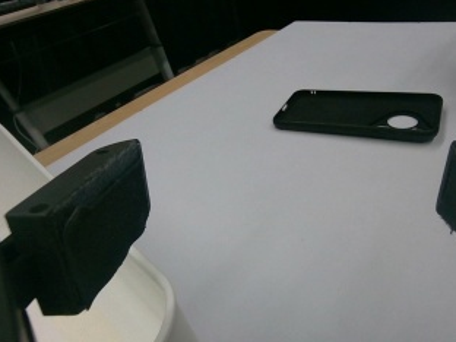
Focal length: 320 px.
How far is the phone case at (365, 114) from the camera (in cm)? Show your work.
Physical size ~ 17.0 cm
Edge pixels: (281, 109), (440, 119)
Size in the image = sqrt((440 - 281)**2 + (119 - 109)**2) = 159 px
Depth = focal length * physical size / size in the image = 320 * 17.0 / 159 = 34.2 cm
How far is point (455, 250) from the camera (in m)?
0.202
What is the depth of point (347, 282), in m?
0.197
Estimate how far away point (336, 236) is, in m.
0.226
